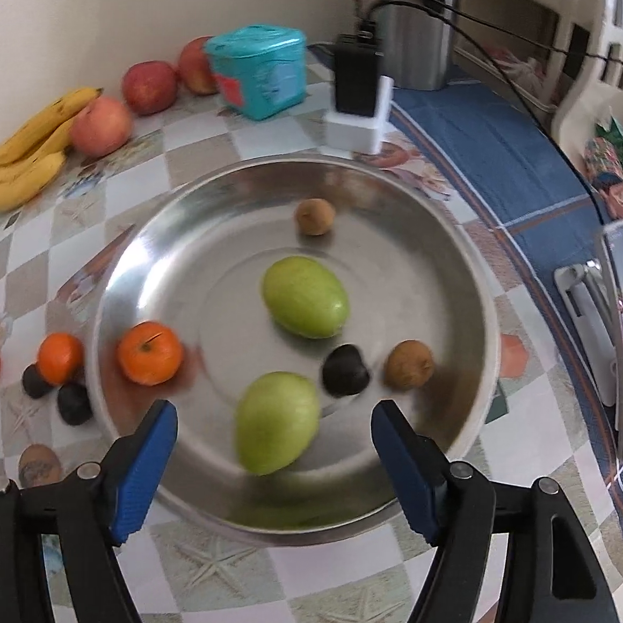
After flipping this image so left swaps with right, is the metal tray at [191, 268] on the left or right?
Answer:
right
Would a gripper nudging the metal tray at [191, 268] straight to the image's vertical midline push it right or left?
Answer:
right
